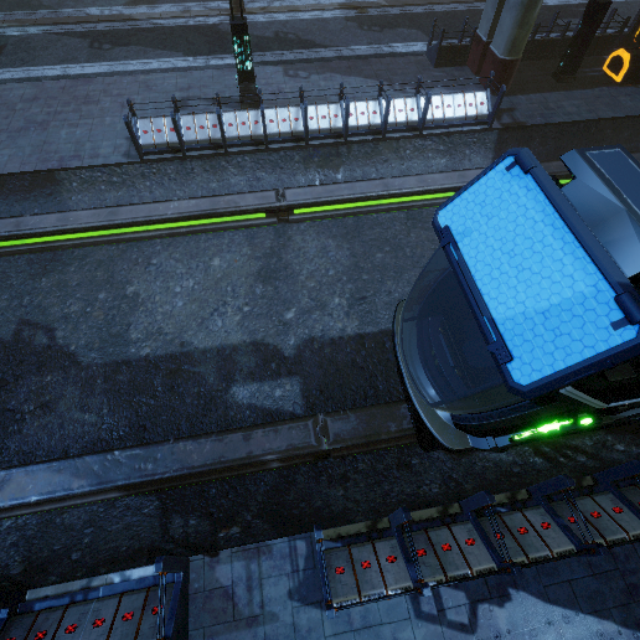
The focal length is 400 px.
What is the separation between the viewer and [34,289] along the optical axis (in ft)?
33.6

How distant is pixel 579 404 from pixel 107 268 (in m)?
10.8

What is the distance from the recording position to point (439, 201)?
11802 mm

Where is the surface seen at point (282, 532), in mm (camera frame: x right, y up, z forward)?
(-614, -3462, 6711)

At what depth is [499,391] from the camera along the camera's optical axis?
6336 mm

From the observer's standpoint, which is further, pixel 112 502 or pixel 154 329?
pixel 154 329

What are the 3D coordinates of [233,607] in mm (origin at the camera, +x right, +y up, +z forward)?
(-1247, -4150, 6022)

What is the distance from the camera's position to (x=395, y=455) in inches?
318

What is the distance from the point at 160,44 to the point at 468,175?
508 inches

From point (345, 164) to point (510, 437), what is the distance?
9.62 metres

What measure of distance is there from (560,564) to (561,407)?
11.3ft

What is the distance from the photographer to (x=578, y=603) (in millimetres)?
6054

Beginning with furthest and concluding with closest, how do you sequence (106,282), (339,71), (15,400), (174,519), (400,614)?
(339,71) → (106,282) → (15,400) → (174,519) → (400,614)

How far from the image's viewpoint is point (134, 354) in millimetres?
9317

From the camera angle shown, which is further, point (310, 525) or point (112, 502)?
point (112, 502)

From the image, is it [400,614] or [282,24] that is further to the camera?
[282,24]

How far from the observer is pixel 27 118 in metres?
12.3

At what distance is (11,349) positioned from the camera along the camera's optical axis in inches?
368

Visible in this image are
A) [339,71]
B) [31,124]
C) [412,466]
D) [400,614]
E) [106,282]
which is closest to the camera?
[400,614]

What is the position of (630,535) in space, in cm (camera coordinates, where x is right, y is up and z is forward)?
(449, -309, 585)

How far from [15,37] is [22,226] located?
10.7 m

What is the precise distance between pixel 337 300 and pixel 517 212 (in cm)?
617

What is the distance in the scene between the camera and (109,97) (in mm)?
12995
